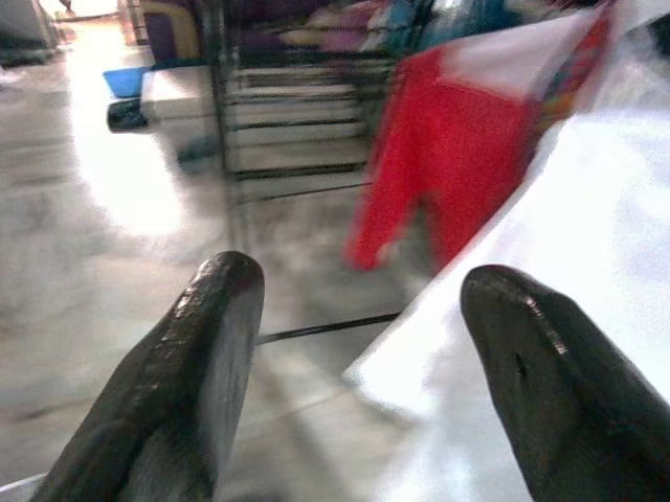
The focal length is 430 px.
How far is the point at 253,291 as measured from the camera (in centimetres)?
9.3

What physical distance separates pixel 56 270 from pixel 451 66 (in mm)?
1034

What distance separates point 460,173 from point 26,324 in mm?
942

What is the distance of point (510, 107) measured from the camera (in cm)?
44.6

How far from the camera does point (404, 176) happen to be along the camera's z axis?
592 millimetres

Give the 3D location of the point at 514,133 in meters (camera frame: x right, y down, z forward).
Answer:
(0.190, -0.127, 0.455)

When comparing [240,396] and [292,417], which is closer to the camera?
[240,396]

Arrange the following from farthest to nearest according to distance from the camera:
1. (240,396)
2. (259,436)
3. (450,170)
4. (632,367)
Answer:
(259,436)
(450,170)
(240,396)
(632,367)

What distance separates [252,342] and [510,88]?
44.0cm

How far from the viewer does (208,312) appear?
0.07 meters

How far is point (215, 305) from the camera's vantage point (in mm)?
72

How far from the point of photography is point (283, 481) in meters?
0.73

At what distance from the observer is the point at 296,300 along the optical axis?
101.4 centimetres

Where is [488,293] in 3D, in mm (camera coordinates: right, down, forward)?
(32, 9, 91)

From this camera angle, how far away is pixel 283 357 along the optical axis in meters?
0.89

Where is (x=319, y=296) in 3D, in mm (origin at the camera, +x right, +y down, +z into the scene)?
(-45, 112, 1030)

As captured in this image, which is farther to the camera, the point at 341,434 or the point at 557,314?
the point at 341,434

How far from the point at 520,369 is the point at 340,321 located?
0.91 metres

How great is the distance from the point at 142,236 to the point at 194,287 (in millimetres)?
1210

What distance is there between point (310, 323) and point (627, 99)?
745 millimetres

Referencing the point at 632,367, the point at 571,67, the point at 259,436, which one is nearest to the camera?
the point at 632,367

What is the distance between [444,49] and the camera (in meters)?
0.48

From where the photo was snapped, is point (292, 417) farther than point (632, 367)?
Yes
